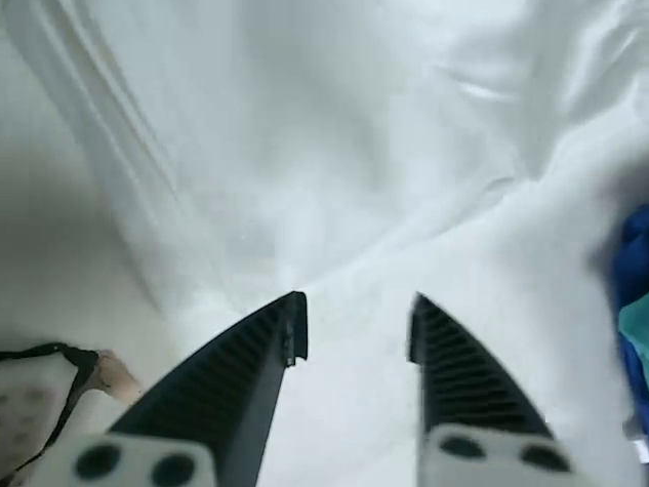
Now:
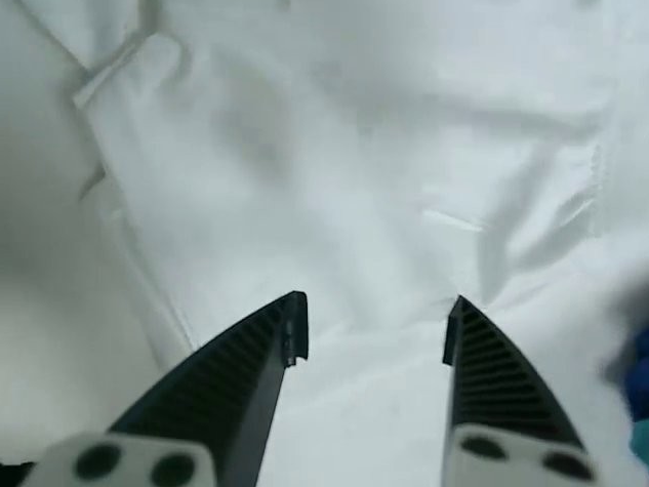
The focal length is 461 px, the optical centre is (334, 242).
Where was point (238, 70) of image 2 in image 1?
out of view
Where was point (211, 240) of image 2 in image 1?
[172, 64]
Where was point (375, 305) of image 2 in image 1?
[358, 165]
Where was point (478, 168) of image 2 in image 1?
[478, 11]
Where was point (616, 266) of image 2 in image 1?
[606, 141]
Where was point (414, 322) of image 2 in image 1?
[399, 190]
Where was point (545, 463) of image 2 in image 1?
on the gripper
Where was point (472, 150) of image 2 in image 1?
out of view
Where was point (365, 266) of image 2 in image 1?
[350, 116]
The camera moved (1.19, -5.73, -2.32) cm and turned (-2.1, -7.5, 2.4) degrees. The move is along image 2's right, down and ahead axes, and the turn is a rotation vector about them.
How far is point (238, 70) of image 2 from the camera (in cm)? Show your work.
Same point in image 1: out of view, so can't triangulate
Depth ≈ 15.3 cm
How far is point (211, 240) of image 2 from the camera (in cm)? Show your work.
Same point in image 1: (172, 64)
Lens distortion: small
Corrected for the turn = (172, 64) rotated by (2.1, 7.5, -2.4) degrees = (228, 57)
Disparity in y = 57 - 240 = -183 px
Pixels from centre = 57 - 242 = -185 px
Depth = (focal length · move down - pixels from centre · move ahead) / disparity = (461 · (-5.73) - (-185) · (-2.32)) / (-183) = (-2641.53 - 429.2) / (-183) = -3070.73 / (-183) = 16.8 cm
